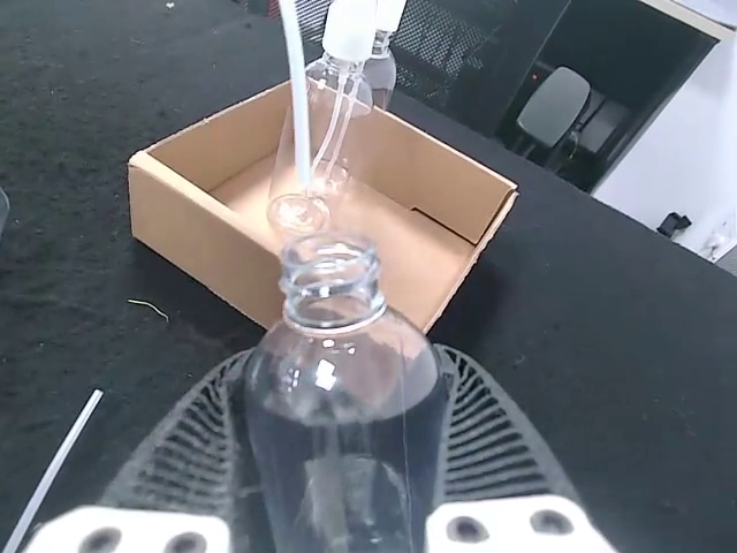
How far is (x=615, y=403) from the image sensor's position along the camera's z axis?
0.278 m

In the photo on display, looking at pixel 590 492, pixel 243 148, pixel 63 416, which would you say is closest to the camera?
pixel 63 416

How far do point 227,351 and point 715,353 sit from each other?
29.4 cm

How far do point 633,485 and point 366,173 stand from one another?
23.1 centimetres

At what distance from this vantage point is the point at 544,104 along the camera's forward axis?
693mm

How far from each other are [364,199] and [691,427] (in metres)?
0.226

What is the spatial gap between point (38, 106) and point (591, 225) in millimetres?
368

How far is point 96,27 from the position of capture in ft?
1.229

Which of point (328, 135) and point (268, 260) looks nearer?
point (268, 260)

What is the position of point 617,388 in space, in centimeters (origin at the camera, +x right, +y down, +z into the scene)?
(13.9, 6.4, 28.5)

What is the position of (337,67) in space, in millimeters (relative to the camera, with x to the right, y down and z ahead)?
(-12, -96, 248)

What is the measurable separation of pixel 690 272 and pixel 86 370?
383 millimetres

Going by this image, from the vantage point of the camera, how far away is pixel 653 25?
3.817ft

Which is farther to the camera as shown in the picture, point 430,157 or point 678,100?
point 678,100

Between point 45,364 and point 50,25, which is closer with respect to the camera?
point 45,364

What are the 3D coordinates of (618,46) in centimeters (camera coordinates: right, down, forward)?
(59.7, -52.2, 122.2)

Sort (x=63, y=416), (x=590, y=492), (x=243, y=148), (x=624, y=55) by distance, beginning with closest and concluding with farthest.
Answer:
(x=63, y=416) < (x=590, y=492) < (x=243, y=148) < (x=624, y=55)

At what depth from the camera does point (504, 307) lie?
0.994 ft

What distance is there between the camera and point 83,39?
361 millimetres

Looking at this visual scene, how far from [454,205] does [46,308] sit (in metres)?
0.226

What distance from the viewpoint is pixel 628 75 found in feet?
4.131

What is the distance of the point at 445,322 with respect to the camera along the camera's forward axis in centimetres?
28.3

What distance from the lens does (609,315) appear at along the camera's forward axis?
32.2 cm
